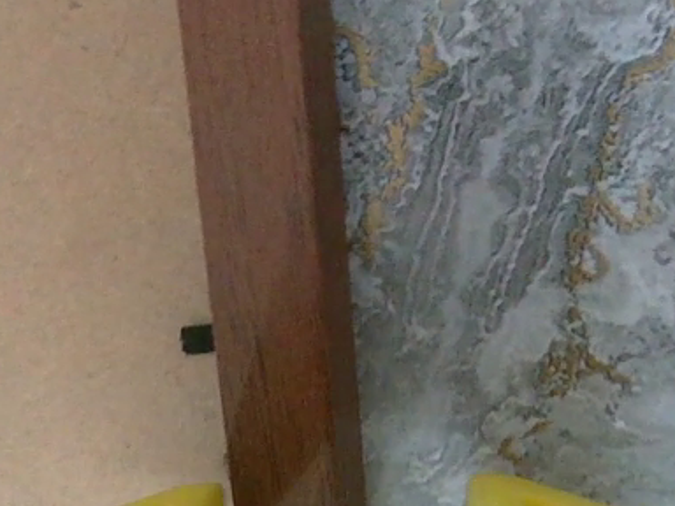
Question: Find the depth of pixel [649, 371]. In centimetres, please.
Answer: Along the camera's viewing axis, pixel [649, 371] is 9.1 cm out.

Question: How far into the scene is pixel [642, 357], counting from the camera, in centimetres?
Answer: The depth of pixel [642, 357] is 9.1 cm.

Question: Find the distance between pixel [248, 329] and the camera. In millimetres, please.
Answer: Pixel [248, 329] is at a depth of 87 mm.

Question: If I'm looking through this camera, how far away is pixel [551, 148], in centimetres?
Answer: Seen from the camera, pixel [551, 148] lies at a depth of 8.9 cm.

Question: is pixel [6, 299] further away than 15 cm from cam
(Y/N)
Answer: N

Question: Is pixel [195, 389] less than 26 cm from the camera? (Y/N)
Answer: Y

